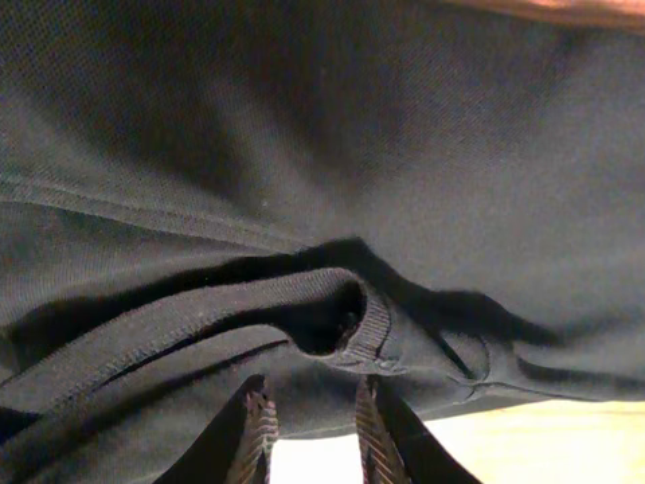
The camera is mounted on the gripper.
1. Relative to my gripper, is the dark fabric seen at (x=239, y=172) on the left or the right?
Left!
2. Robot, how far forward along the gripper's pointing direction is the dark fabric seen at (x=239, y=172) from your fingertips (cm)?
Around 4.6 cm to go.
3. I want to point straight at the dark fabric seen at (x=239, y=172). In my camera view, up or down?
Up, toward the dark fabric seen at (x=239, y=172).
